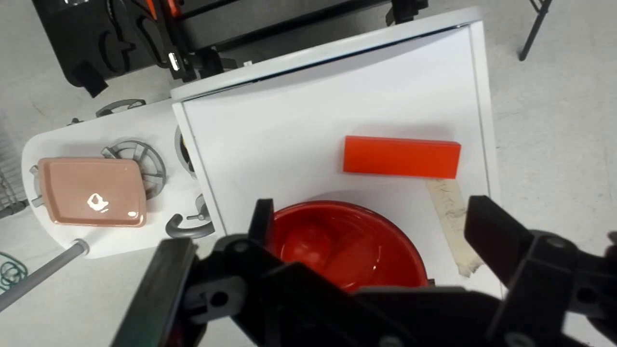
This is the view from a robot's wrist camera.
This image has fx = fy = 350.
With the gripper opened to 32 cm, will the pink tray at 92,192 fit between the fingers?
yes
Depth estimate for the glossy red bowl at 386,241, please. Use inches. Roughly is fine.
11 in
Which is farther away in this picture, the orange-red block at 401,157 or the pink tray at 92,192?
the pink tray
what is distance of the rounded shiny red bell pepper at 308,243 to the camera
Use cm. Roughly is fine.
30 cm
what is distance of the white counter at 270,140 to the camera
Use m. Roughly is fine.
0.31 m
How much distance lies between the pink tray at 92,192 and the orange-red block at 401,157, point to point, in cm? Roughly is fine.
70 cm
